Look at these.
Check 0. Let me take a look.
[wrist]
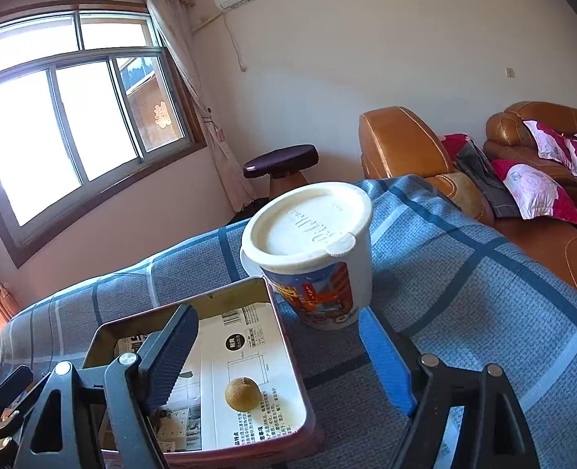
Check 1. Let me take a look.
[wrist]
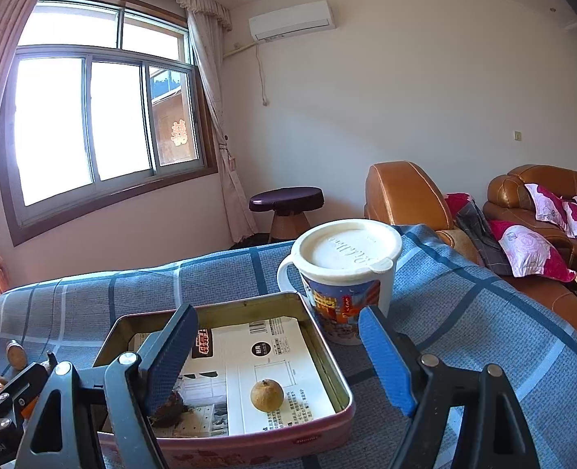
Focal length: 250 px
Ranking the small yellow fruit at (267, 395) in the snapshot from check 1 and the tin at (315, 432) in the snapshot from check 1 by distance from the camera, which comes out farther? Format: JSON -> {"estimate": "small yellow fruit"}
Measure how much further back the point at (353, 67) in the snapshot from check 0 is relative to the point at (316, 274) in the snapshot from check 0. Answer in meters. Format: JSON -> {"estimate_m": 1.581}
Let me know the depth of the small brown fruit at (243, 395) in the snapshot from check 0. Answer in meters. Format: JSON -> {"estimate_m": 0.146}
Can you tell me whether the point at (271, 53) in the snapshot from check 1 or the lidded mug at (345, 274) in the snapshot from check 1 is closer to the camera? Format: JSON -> {"estimate": "lidded mug at (345, 274) in the snapshot from check 1"}
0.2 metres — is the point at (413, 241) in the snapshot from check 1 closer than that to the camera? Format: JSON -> {"estimate": false}
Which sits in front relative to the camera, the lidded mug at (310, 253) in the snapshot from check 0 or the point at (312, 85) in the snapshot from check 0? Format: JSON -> {"estimate": "lidded mug at (310, 253) in the snapshot from check 0"}
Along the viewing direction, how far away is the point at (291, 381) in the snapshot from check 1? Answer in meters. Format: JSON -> {"estimate_m": 0.189}
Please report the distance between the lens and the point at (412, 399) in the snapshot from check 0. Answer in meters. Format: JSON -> {"estimate_m": 0.059}
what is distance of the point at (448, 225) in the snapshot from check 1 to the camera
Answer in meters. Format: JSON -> {"estimate_m": 0.867}
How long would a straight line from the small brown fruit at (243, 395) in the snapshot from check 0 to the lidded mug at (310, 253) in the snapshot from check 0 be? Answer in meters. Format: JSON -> {"estimate_m": 0.109}
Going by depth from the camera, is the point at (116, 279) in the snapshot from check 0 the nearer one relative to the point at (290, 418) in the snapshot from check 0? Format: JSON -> {"estimate": false}
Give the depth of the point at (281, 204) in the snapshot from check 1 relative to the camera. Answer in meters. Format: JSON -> {"estimate_m": 1.861}
